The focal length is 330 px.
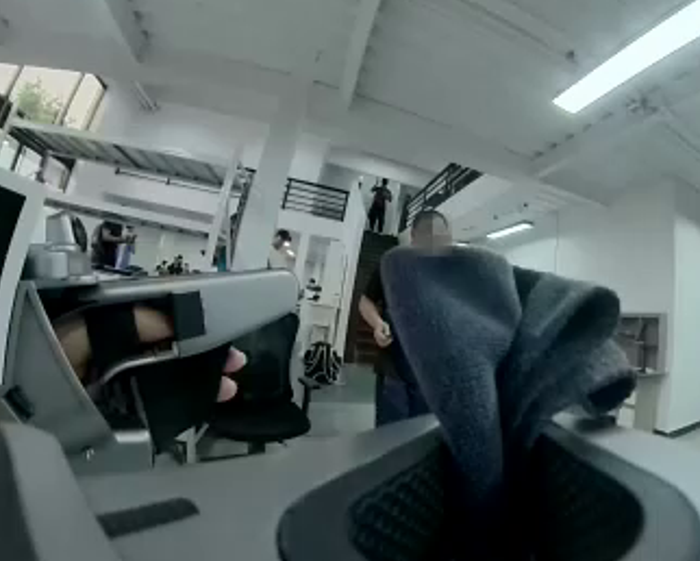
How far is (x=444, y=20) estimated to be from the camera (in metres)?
1.629

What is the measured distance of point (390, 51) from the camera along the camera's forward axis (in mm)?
2075

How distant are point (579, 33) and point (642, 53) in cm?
56.2

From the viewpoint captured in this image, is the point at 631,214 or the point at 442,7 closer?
the point at 442,7

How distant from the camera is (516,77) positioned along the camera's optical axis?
6.138 feet

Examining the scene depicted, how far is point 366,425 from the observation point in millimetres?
2673

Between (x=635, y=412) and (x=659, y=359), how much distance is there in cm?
59.0

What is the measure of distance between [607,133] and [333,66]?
7.558ft

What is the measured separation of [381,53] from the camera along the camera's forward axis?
2125mm

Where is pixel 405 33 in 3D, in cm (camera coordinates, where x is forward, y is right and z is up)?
(185.1, 22.9, 162.5)

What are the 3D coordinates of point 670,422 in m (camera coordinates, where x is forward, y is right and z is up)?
(1.986, 2.889, -1.550)

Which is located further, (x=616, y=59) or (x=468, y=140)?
(x=468, y=140)

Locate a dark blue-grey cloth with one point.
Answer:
(490, 346)

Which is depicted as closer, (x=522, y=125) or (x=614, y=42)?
(x=614, y=42)

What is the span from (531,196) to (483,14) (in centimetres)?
299.3

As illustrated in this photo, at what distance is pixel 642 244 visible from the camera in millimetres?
2517

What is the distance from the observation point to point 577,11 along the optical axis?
3.720ft

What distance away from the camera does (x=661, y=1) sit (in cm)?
77.0
